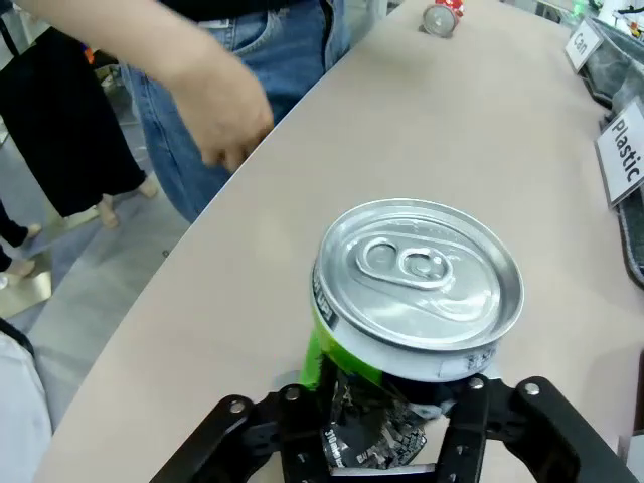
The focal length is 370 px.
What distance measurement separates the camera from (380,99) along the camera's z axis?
354 mm

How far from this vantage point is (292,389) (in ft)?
0.348

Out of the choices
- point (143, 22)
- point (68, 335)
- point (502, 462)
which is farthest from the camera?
point (68, 335)

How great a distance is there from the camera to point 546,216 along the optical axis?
26.4cm

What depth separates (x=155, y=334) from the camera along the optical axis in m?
0.210

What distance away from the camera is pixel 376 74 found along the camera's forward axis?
1.262 feet

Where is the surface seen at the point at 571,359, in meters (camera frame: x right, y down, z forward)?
(0.164, 0.074, 0.195)

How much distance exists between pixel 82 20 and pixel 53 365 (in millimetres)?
1285

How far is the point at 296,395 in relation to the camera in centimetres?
10.3

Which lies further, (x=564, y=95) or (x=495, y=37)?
(x=495, y=37)

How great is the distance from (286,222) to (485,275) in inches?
7.02

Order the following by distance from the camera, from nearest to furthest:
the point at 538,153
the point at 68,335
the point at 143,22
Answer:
the point at 143,22
the point at 538,153
the point at 68,335

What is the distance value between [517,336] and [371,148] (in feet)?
0.634

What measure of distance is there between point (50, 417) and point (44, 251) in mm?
771

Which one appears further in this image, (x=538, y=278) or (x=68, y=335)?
(x=68, y=335)

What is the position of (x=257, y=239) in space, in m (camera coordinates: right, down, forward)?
(-0.046, -0.005, 0.251)

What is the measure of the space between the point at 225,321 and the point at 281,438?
0.139 metres

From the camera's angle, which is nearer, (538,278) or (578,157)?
(538,278)

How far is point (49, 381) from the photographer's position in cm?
99.3

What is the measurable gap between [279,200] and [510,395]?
8.48 inches

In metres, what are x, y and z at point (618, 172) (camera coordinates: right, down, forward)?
(0.293, -0.074, 0.272)

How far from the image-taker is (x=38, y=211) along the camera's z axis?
145.7cm

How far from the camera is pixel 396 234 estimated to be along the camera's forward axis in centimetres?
10.6
